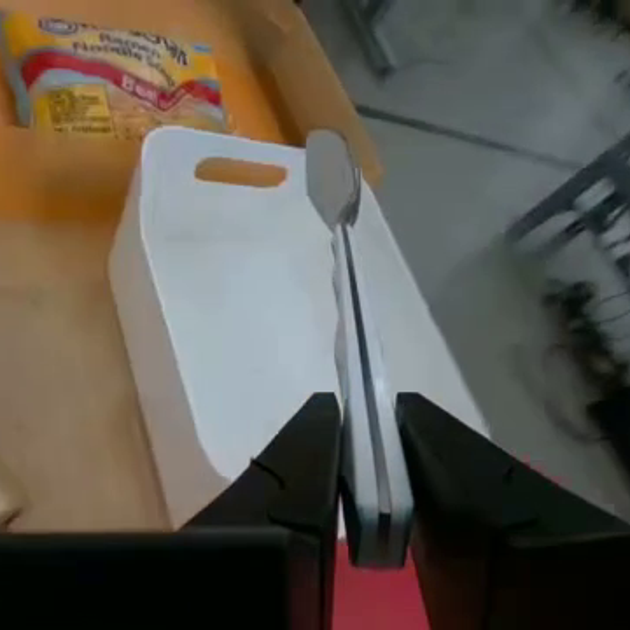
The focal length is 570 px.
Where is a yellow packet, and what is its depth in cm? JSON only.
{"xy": [105, 81], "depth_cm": 30.5}
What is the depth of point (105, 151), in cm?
27.0
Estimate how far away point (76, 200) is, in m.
0.290
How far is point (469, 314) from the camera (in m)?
2.073
